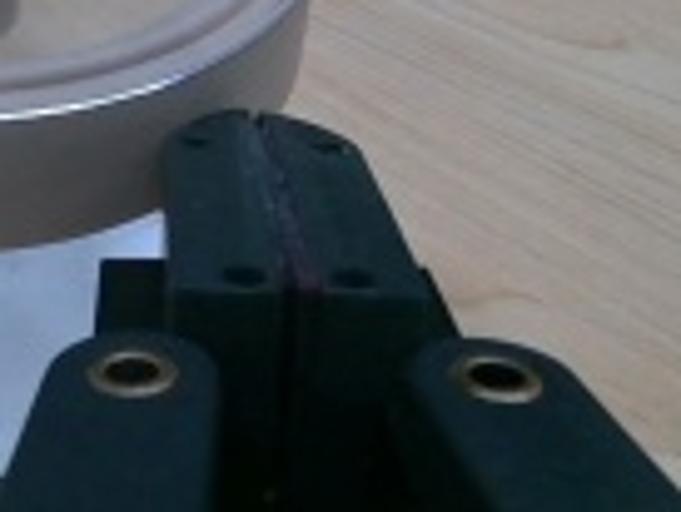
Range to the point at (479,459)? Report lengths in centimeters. 6.8 centimeters.
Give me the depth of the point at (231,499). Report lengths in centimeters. 8.3 centimeters.
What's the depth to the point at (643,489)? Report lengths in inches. 2.6 inches.
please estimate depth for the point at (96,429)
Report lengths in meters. 0.066 meters.
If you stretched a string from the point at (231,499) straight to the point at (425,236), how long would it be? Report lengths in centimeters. 14.1 centimeters.
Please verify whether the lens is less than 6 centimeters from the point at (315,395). No.
